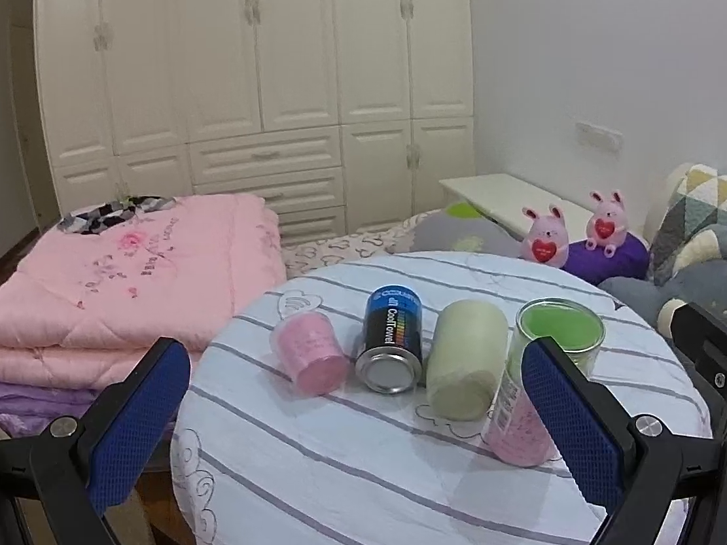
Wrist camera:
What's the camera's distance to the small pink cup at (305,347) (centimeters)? About 37.1 centimeters.
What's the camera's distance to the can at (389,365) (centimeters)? About 35.6 centimeters.
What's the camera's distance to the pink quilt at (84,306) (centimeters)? About 78.1 centimeters.
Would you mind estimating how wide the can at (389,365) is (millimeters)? About 54 millimeters.
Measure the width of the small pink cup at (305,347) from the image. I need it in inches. About 2.3 inches.
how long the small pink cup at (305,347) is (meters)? About 0.085 meters.
